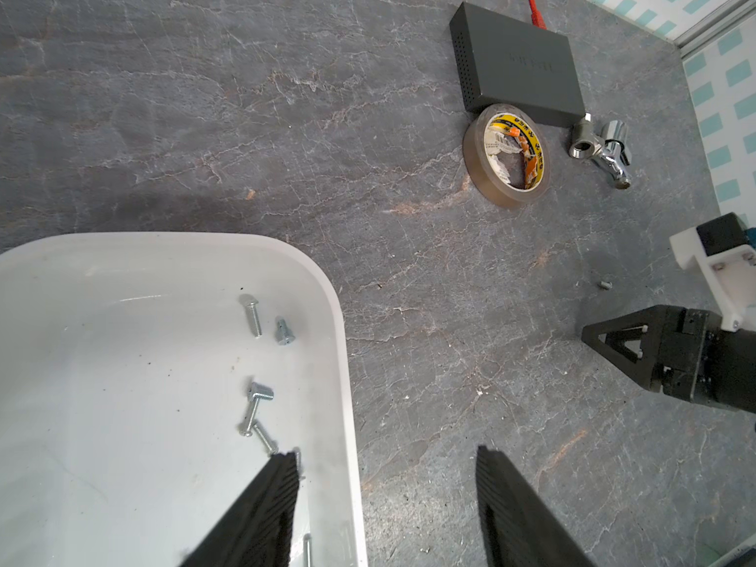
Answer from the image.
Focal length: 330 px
In 3D, how far are the fingertips from the brown tape roll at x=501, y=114?
1) 34cm
2) 18cm
3) 64cm
4) 10cm
Answer: 1) 34cm
In 3D, how far are the fingertips from the screw at x=254, y=312?
1) 30cm
2) 16cm
Answer: 2) 16cm
In 3D, how far are the fingertips from the black box at x=514, y=59?
1) 88cm
2) 40cm
3) 8cm
4) 18cm
Answer: 2) 40cm
